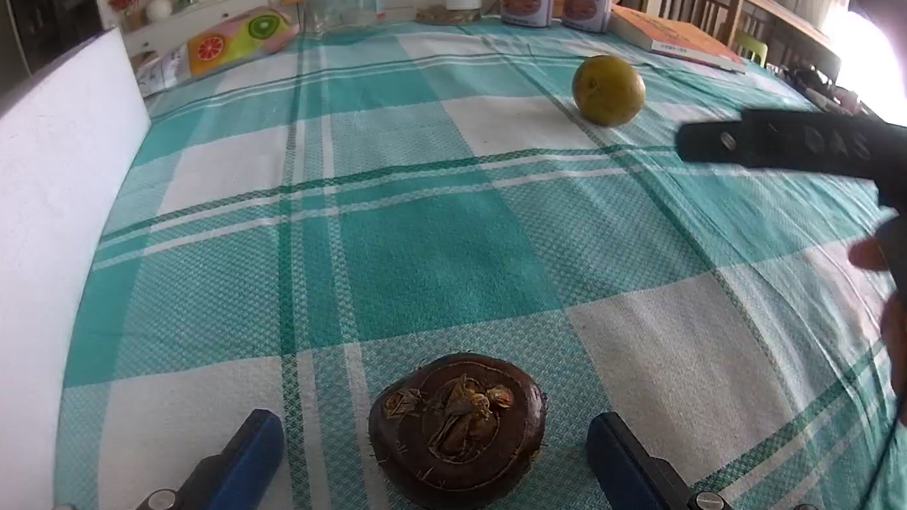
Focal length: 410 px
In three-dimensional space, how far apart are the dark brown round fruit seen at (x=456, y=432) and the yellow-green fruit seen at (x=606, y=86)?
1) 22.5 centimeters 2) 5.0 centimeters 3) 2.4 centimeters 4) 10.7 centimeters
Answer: 1
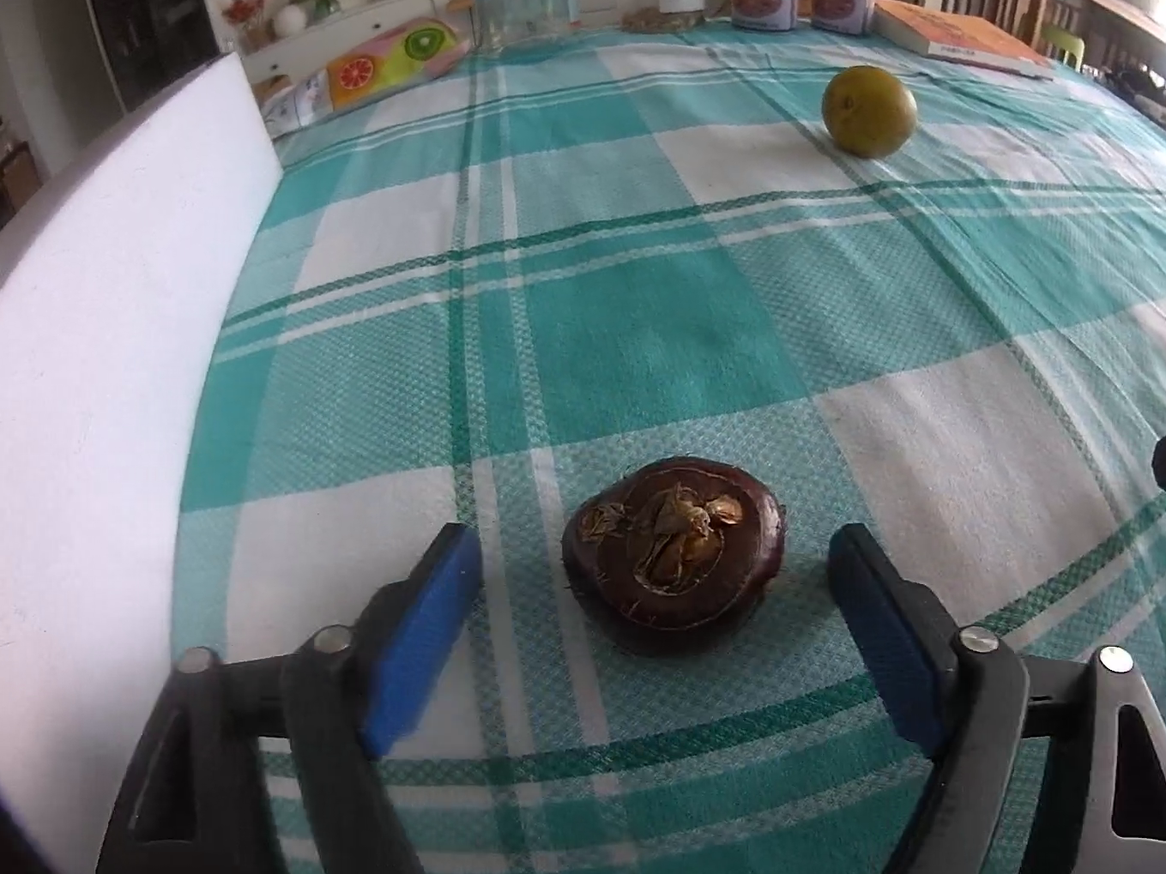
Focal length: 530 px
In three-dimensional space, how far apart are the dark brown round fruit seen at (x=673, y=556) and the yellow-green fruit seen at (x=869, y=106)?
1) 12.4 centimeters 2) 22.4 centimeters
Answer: 2
